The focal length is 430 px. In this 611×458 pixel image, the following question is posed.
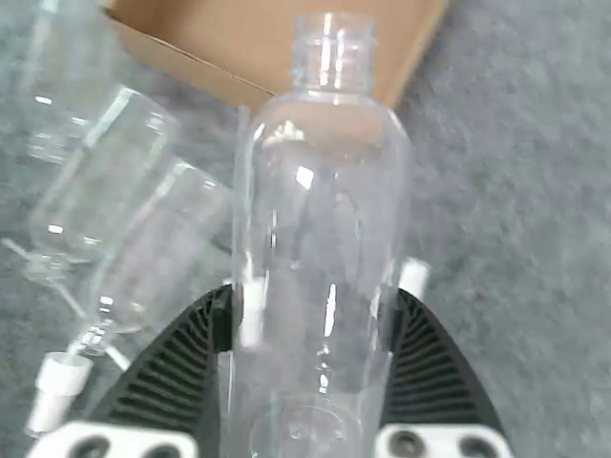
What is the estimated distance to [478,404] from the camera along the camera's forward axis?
0.086 m

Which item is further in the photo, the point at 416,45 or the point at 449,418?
the point at 416,45

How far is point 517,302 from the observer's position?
0.949ft

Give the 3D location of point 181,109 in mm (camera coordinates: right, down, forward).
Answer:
(-85, -77, 276)

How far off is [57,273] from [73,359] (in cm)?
5.2

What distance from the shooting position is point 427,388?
0.299ft

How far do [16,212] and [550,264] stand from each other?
1.126 ft

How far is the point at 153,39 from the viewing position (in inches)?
9.15

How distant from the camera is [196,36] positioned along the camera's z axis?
0.280 metres

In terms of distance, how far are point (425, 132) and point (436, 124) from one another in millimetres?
10

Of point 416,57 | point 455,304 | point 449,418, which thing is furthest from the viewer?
point 455,304

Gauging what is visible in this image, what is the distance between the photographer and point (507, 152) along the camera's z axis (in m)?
0.301

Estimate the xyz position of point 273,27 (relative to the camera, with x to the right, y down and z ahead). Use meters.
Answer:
(-0.027, -0.135, 0.287)

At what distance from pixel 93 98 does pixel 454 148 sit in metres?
0.237

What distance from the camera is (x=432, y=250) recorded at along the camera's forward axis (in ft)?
0.930

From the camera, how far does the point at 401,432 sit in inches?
2.97

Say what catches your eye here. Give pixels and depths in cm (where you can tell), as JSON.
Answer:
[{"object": "capless bottle", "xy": [325, 219]}, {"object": "box", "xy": [243, 43], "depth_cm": 28.3}]

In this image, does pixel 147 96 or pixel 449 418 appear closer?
pixel 449 418
